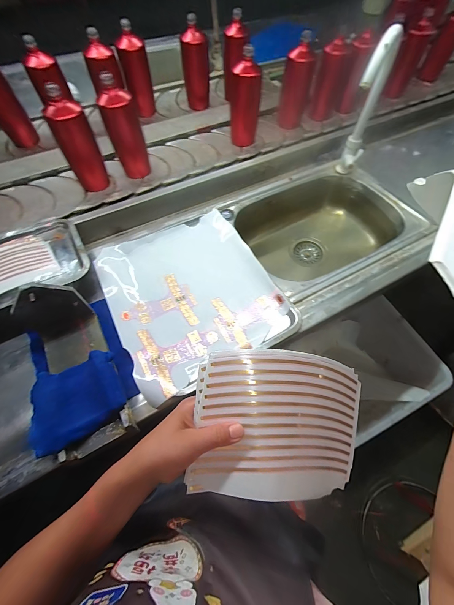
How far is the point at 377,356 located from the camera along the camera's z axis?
1174mm

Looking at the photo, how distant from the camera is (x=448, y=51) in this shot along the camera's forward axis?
960mm

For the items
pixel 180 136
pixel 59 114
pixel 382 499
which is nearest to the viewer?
pixel 59 114

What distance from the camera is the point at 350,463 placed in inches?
13.70

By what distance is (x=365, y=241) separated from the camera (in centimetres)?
74.4

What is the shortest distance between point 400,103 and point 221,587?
136.8 centimetres

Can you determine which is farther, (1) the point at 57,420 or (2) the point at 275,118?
(2) the point at 275,118

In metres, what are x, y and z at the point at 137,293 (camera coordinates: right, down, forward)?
(-0.187, -0.019, 0.552)

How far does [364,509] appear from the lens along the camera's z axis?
91.3cm

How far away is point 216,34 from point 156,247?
100.0 cm

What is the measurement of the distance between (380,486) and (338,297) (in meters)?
0.85

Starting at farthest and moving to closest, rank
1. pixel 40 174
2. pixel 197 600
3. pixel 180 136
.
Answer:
pixel 180 136, pixel 40 174, pixel 197 600

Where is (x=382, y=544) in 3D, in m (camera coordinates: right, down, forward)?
(0.525, 0.820, 0.843)

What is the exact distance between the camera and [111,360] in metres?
0.44

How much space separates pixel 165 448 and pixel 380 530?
1067 millimetres

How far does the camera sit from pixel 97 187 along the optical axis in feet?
2.26

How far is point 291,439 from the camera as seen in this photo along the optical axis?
322 millimetres

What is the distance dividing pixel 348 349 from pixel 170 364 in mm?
857

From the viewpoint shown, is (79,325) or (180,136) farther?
(180,136)

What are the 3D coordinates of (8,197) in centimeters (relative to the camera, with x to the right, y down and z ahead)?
(-52.6, -25.2, 64.8)

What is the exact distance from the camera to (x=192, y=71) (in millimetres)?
830

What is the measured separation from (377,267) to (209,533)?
572 mm

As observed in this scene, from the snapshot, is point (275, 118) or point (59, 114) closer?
point (59, 114)
